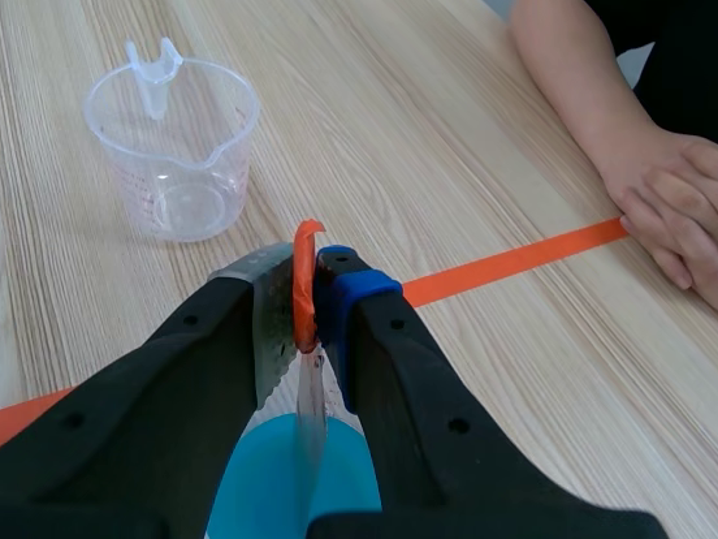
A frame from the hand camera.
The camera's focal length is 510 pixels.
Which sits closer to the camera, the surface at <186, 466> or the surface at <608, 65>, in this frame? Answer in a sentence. Comparing the surface at <186, 466> with the surface at <608, 65>, the nearer to the camera is the surface at <186, 466>.
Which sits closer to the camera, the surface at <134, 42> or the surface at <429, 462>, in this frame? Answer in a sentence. Comparing the surface at <134, 42> with the surface at <429, 462>, the nearer to the camera is the surface at <429, 462>.
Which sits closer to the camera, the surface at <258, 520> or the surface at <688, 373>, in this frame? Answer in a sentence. Comparing the surface at <258, 520> with the surface at <688, 373>, the nearer to the camera is the surface at <258, 520>.
